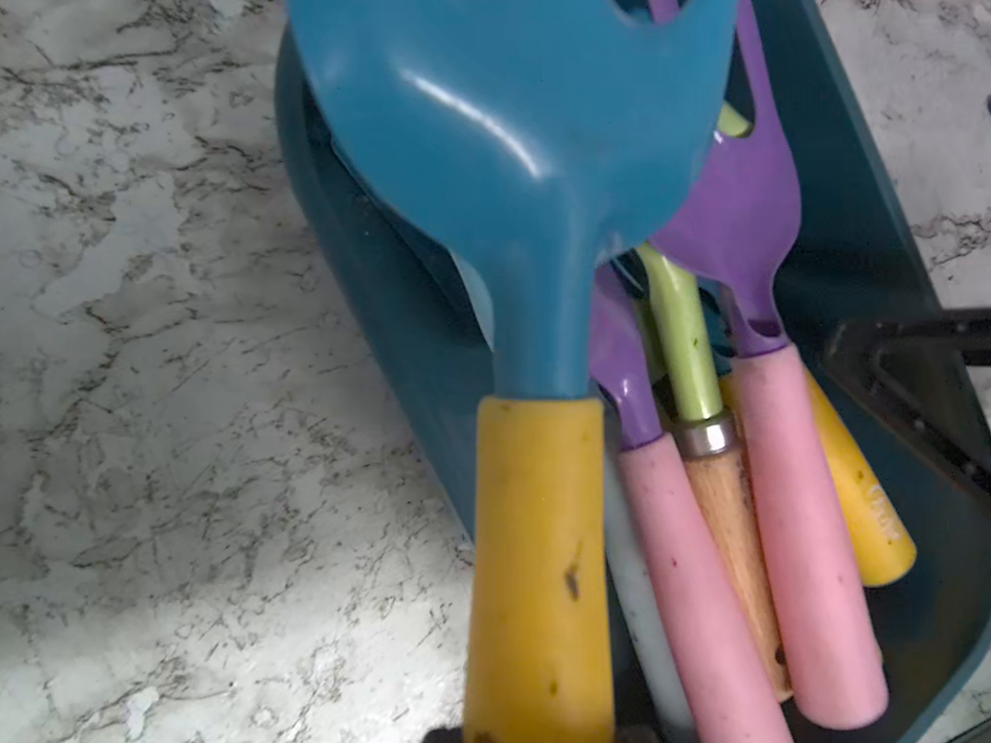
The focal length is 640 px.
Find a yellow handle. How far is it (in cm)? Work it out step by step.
Location: (521, 722)
Opposite edges: (468, 678), (610, 678)
Apparent span = 610 - 468 = 142 px
Actual span ≈ 1.7 cm
Distance = focal length × actual span / apparent span = 640 × 1.7 / 142 = 7.7 cm
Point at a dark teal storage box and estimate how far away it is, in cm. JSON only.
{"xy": [854, 267], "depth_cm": 21.0}
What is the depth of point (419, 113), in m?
0.081
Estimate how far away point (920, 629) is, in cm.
20.6
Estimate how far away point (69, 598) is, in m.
0.167
